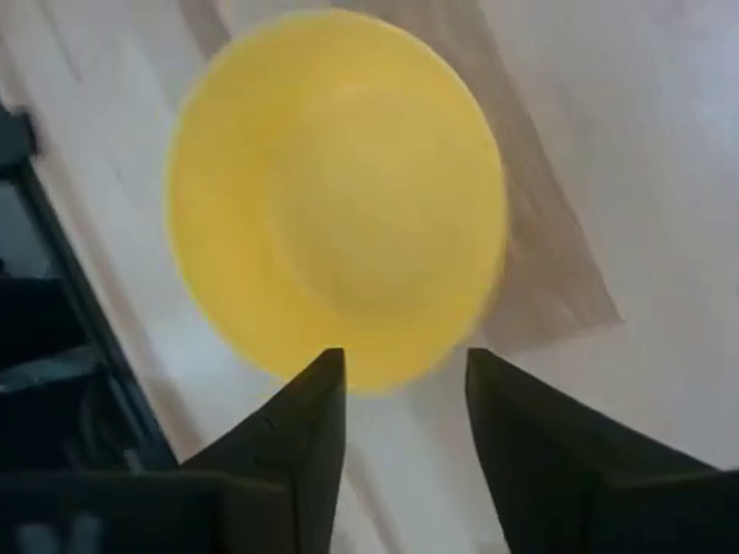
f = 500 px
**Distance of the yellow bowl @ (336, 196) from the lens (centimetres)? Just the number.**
19.5

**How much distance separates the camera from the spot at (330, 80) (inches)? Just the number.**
6.9

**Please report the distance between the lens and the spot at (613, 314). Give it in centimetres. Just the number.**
17.7

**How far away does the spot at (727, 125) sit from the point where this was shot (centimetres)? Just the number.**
15.5

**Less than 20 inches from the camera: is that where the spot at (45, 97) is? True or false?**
True

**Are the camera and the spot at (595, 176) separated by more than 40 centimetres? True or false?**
False

